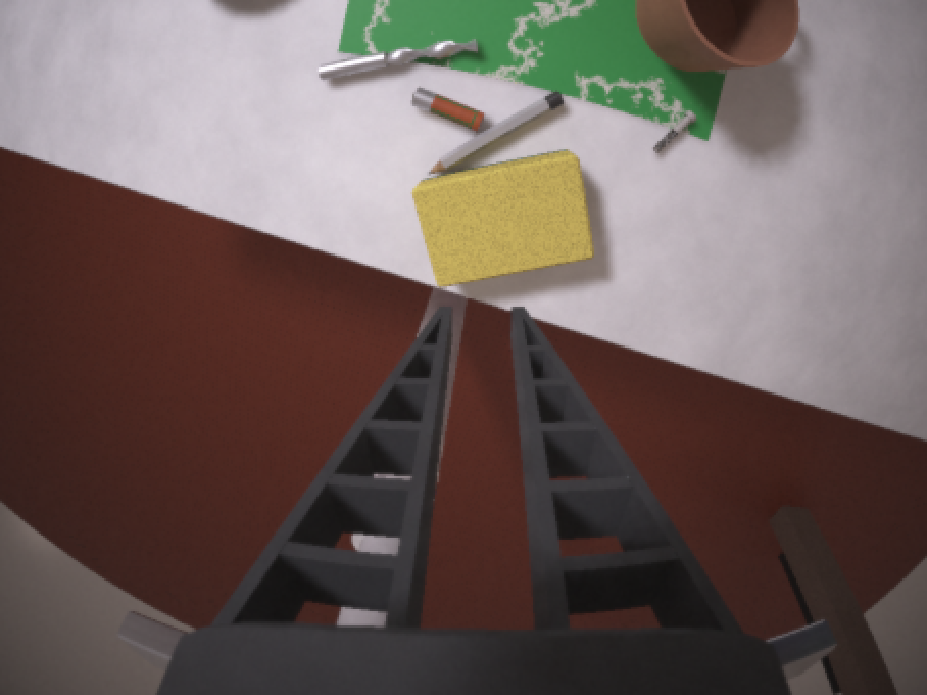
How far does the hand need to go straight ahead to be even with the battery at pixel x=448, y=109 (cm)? Around 17.5 cm.
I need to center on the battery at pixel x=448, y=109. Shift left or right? Left.
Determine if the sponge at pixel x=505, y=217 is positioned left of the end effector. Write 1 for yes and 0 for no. 0
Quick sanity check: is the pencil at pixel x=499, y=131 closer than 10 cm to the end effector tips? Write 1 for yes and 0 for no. 0
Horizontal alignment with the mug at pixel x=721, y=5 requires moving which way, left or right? Right.
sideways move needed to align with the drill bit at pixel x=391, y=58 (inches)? Left: 2.5 in.
